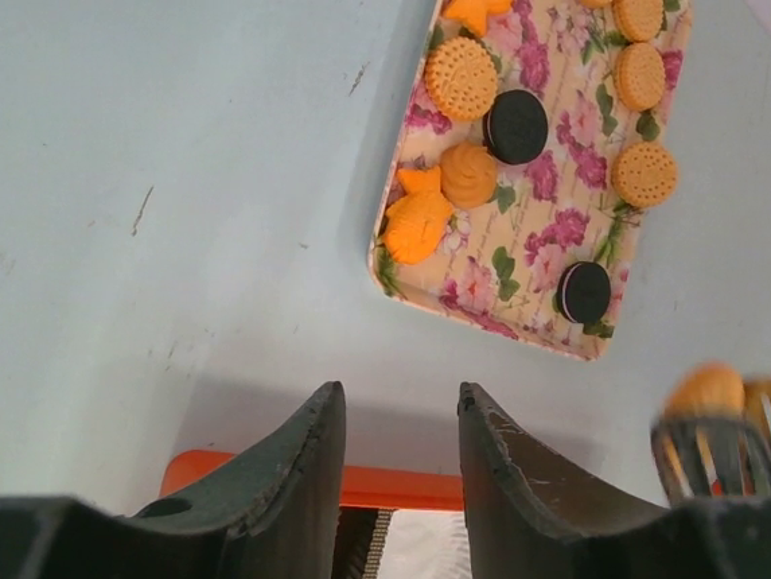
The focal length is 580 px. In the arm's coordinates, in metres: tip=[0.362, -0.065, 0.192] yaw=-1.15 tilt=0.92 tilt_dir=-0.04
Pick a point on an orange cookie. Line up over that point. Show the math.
Orange cookie: pixel (460, 77)
Going straight down, the gripper lands at: (227, 333)
Error right in the picture ≈ 0.136 m
Error up in the picture ≈ 0.148 m
Picture right, in the arm's axes = (cos(yaw), sin(yaw)) = (cos(-1.15), sin(-1.15)) = (0.408, -0.913)
Picture up, in the arm's axes = (-sin(yaw), cos(yaw)) = (0.913, 0.408)
Move = error right · picture right + error up · picture up = 0.136 · (0.408, -0.913) + 0.148 · (0.913, 0.408) = (0.191, -0.064) m
Goal = tip + move = (0.362, -0.065) + (0.191, -0.064) = (0.553, -0.129) m
Distance to move = √(0.191² + (-0.064)²) = 0.201 m
Already lined up (within 0.02 m)? 0.201 ≥ 0.02, so no
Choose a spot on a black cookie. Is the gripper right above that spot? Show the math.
Black cookie: pixel (516, 128)
Going straight down, the gripper lands at: (227, 333)
Error right in the picture ≈ 0.179 m
Error up in the picture ≈ 0.124 m
Picture right, in the arm's axes = (cos(yaw), sin(yaw)) = (cos(-1.15), sin(-1.15)) = (0.408, -0.913)
Picture up, in the arm's axes = (-sin(yaw), cos(yaw)) = (0.913, 0.408)
Move = error right · picture right + error up · picture up = 0.179 · (0.408, -0.913) + 0.124 · (0.913, 0.408) = (0.186, -0.113) m
Goal = tip + move = (0.362, -0.065) + (0.186, -0.113) = (0.548, -0.178) m
Distance to move = √(0.186² + (-0.113)²) = 0.218 m
Lined up (within 0.02 m)? 0.218 ≥ 0.02, so no
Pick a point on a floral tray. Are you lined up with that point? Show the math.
Floral tray: pixel (556, 221)
Going straight down, the gripper lands at: (227, 333)
Error right in the picture ≈ 0.230 m
Error up in the picture ≈ 0.068 m
Picture right, in the arm's axes = (cos(yaw), sin(yaw)) = (cos(-1.15), sin(-1.15)) = (0.408, -0.913)
Picture up, in the arm's axes = (-sin(yaw), cos(yaw)) = (0.913, 0.408)
Move = error right · picture right + error up · picture up = 0.230 · (0.408, -0.913) + 0.068 · (0.913, 0.408) = (0.156, -0.182) m
Goal = tip + move = (0.362, -0.065) + (0.156, -0.182) = (0.518, -0.247) m
Distance to move = √(0.156² + (-0.182)²) = 0.240 m
Lined up (within 0.02 m)? 0.240 ≥ 0.02, so no
